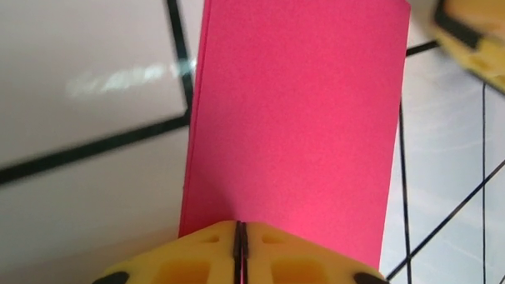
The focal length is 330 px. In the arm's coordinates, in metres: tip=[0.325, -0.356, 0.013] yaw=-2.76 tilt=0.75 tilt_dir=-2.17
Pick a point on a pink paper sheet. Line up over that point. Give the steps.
Pink paper sheet: at (303, 37)
Going straight down, the gripper lands at: (236, 234)
Gap right in the image ~ 0.025 m
Gap up in the image ~ 0.059 m
Image right, in the arm's axes = (cos(yaw), sin(yaw)) = (cos(-2.76), sin(-2.76)) = (-0.928, -0.372)
Image up, in the arm's axes = (-sin(yaw), cos(yaw)) = (0.372, -0.928)
Move = gap right * image right + gap up * image up = 0.025 * (-0.928, -0.372) + 0.059 * (0.372, -0.928) = (-0.001, -0.064) m
Target = tip + move = (0.325, -0.356) + (-0.001, -0.064) = (0.324, -0.420) m
Distance to move = sqrt((-0.001)**2 + (-0.064)**2) = 0.064 m
Lined up already (within 0.02 m)? 0.064 >= 0.02, so no
